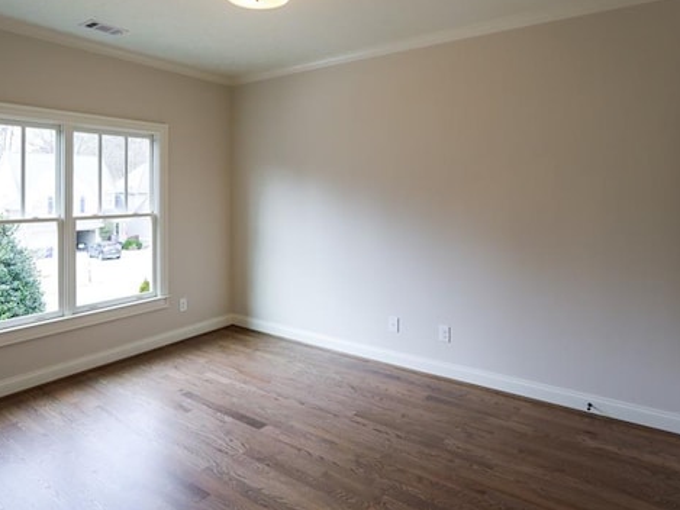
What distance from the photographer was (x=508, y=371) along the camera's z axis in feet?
11.9

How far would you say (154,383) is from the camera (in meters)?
3.67

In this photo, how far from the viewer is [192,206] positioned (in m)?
4.79

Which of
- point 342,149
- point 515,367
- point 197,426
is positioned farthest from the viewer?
point 342,149

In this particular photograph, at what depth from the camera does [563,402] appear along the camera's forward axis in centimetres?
342

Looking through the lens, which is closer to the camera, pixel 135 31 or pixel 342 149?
pixel 135 31

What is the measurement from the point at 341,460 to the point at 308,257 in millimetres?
2336

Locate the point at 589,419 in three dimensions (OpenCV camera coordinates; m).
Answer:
(1.67, 1.10, 3.24)

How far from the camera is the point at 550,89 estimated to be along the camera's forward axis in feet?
10.8

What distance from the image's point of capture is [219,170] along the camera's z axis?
5074mm

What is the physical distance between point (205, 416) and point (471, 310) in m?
2.16

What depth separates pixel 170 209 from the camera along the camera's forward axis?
4.55m

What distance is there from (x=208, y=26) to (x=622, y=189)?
3.16 m

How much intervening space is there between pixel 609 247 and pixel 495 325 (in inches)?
38.2

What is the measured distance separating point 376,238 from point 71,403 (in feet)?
8.97

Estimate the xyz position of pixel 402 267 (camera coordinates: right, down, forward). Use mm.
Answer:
(535, 104, 4070)

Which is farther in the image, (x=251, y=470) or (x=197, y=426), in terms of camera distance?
(x=197, y=426)

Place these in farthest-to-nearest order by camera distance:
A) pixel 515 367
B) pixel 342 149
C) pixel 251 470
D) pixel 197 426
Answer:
pixel 342 149, pixel 515 367, pixel 197 426, pixel 251 470

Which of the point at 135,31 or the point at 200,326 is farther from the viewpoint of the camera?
the point at 200,326

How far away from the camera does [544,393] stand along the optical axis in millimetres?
3493

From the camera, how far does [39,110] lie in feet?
11.3

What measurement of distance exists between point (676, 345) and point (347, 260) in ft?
8.26

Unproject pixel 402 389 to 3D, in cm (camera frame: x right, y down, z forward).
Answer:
(48, 105, 369)
